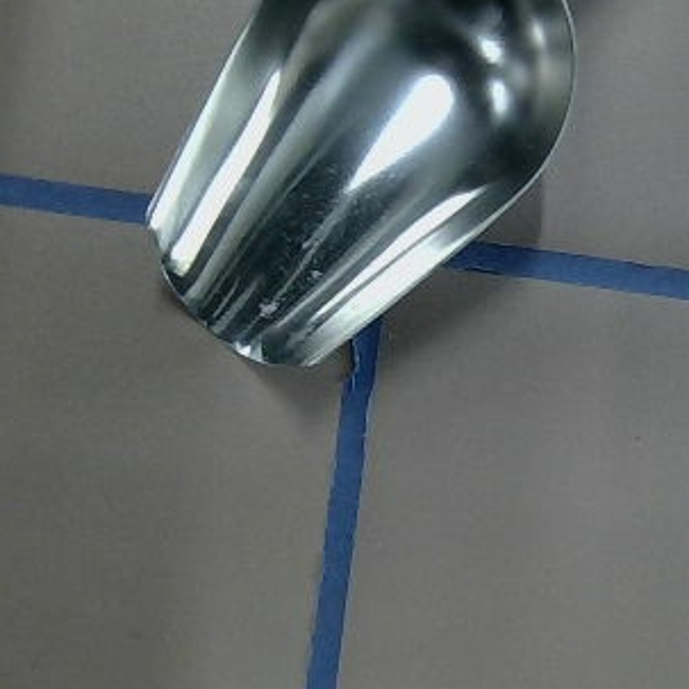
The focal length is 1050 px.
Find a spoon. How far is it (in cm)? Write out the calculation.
Position in the image: (394, 92)
Opposite edges: (238, 46), (510, 203)
Span in the image = sqrt((510 - 238)^2 + (203 - 46)^2) = 314 px
Real span: about 9.5 cm
Distance from the camera = focal length * real span / span in the image = 1050 * 9.5 / 314 = 31.8 cm
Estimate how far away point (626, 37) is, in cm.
35.6
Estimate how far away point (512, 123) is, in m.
0.328
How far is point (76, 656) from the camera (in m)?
0.344
